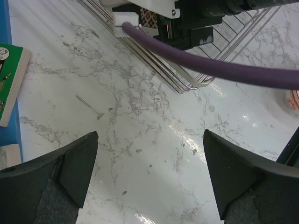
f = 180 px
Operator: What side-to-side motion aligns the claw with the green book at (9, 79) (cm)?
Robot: left: 22.0 cm
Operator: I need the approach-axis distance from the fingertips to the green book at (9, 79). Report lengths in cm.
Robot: 13.9 cm
